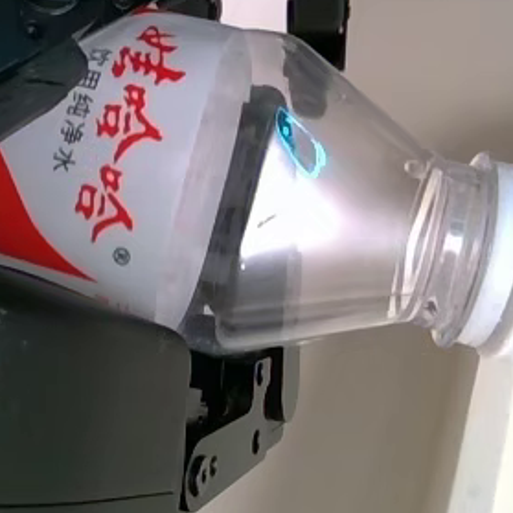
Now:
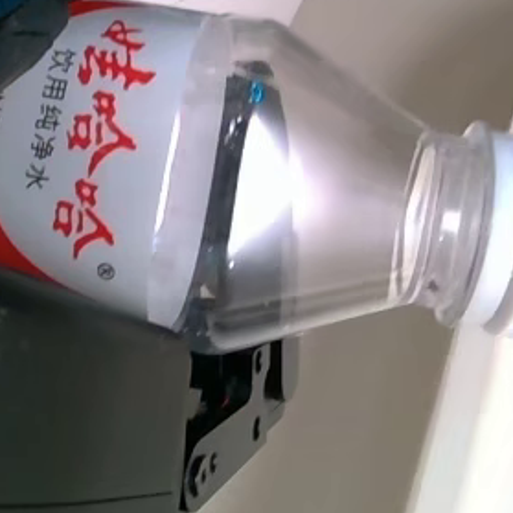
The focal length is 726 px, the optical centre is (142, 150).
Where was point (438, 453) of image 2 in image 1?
out of view
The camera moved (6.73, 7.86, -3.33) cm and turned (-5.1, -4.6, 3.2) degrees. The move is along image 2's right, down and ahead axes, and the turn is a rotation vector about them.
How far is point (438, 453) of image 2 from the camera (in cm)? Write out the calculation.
In image 1: out of view, so can't triangulate
Depth: about 75.9 cm
